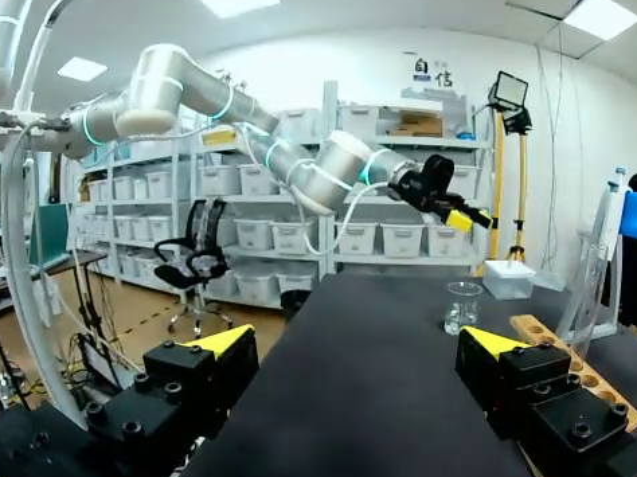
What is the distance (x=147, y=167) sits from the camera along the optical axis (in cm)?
284.0

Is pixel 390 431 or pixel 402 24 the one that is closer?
pixel 390 431

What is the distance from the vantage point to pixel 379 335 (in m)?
0.46

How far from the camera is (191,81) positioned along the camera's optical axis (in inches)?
19.34

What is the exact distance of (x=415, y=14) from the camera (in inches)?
71.25

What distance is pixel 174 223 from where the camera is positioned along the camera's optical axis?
2.33 metres

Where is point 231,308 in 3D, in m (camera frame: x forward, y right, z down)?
(2.353, -0.768, 0.604)

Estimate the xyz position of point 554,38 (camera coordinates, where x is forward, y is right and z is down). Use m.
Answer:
(1.449, 2.147, -1.934)

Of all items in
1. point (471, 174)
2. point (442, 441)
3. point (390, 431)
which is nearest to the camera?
point (442, 441)

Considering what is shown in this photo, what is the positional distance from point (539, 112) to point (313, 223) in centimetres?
233.7

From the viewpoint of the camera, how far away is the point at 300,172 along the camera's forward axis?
59.9cm

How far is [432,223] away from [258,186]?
129.0 cm

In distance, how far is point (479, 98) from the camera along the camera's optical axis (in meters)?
2.00

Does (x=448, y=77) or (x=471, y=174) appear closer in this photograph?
(x=471, y=174)

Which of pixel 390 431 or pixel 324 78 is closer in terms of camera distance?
pixel 390 431

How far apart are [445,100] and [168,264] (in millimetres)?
2626

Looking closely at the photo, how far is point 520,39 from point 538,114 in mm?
824

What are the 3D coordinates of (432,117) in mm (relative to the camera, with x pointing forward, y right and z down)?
(1913, 850, -936)

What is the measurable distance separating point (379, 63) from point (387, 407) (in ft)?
8.68

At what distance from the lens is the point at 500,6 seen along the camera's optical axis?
4.415ft

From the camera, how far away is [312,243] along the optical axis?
2.11 metres

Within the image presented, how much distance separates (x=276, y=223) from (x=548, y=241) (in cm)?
244.1

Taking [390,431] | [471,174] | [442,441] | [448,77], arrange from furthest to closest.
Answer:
[448,77] > [471,174] > [390,431] > [442,441]
